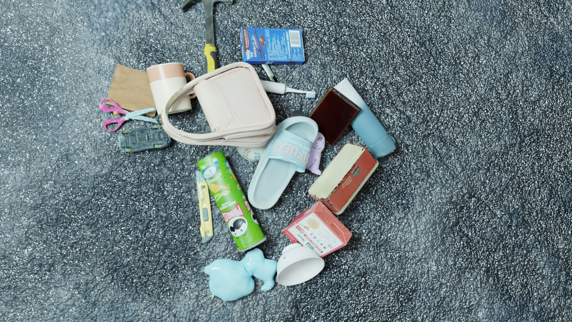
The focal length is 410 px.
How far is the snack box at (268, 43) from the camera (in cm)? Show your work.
Opposite edges: (241, 45), (303, 45)
Actual span parallel to the image plane ≈ 15.4 cm
Apparent span = 303 − 241 = 62 px
Distance = focal length × actual span / apparent span = 410 × 15.4 / 62 = 101.8 cm
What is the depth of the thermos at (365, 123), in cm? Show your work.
Opposite edges: (335, 85), (388, 153)
Actual span parallel to the image plane ≈ 21.8 cm
Apparent span = √((388 − 335)² + (153 − 85)²) = 86 px
Distance = focal length × actual span / apparent span = 410 × 21.8 / 86 = 103.9 cm
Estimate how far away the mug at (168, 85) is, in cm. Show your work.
Opposite edges: (170, 62), (170, 113)
Actual span parallel to the image plane ≈ 11.9 cm
Apparent span = 113 − 62 = 51 px
Distance = focal length × actual span / apparent span = 410 × 11.9 / 51 = 95.7 cm
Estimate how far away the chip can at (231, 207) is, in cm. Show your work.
Opposite edges: (208, 155), (254, 247)
Actual span parallel to the image plane ≈ 24.0 cm
Apparent span = √((254 − 208)² + (247 − 155)²) = 103 px
Distance = focal length × actual span / apparent span = 410 × 24.0 / 103 = 95.5 cm
